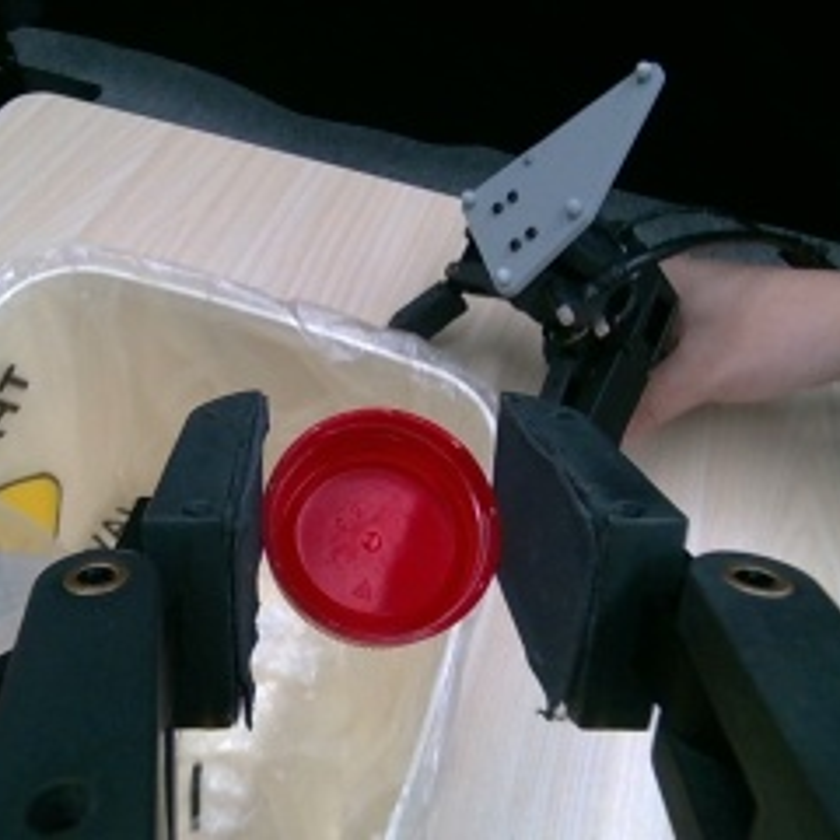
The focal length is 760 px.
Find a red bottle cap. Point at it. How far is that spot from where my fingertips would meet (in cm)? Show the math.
Where the fingertips would meet: pixel (383, 470), depth ≈ 11.4 cm
Red bottle cap: pixel (376, 505), depth ≈ 9.8 cm
Forward = object depth − fingertip depth = 9.8 − 11.4 = -1.6 cm
Right of the fingertips ≈ -0.2 cm
Down from the fingertips ≈ 0.4 cm
Distance = √(forward² + right² + down²) = √((-1.6)² + (-0.2)² + 0.4²) = 1.7 cm
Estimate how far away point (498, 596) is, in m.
0.33
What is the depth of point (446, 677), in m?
0.17
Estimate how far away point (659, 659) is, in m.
0.08
